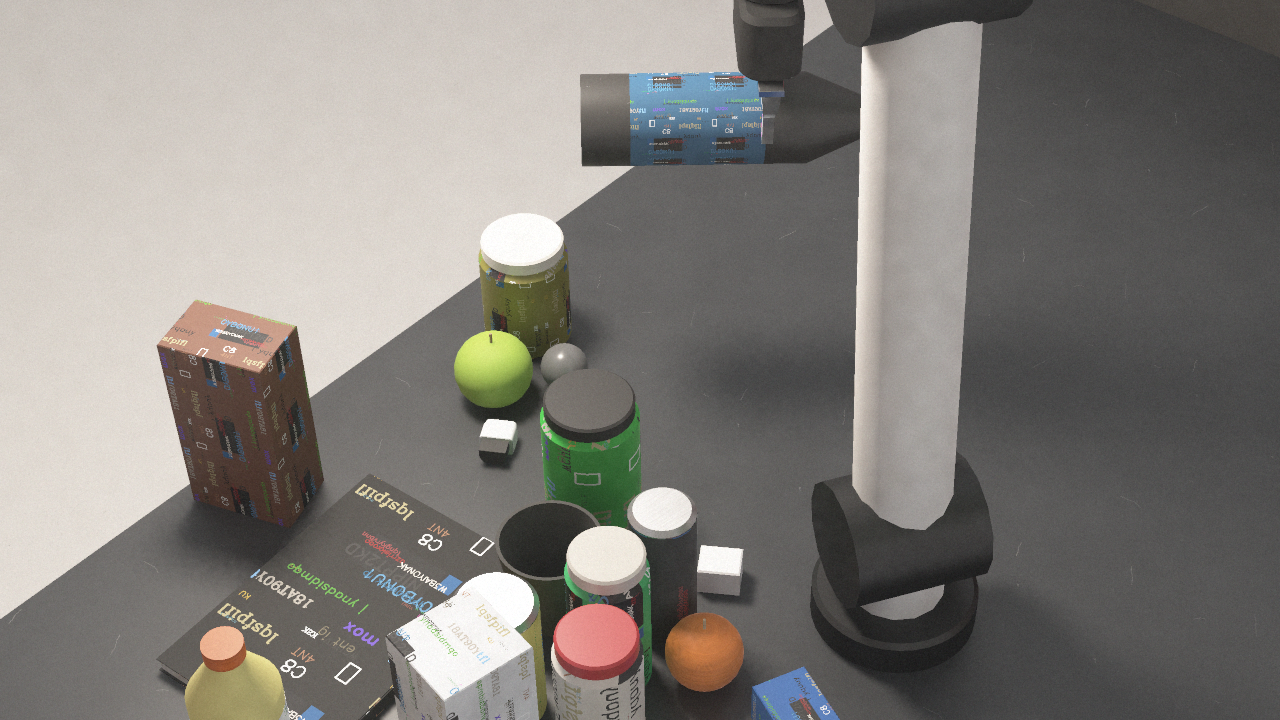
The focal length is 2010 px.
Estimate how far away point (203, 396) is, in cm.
161.8
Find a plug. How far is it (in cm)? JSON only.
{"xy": [497, 440], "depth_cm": 174.1}
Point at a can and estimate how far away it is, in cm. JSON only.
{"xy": [667, 554], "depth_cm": 151.4}
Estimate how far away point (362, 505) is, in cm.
169.2
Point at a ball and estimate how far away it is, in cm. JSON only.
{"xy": [562, 361], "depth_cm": 178.2}
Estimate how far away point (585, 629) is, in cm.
143.9
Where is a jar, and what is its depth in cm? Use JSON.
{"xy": [526, 281], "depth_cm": 177.5}
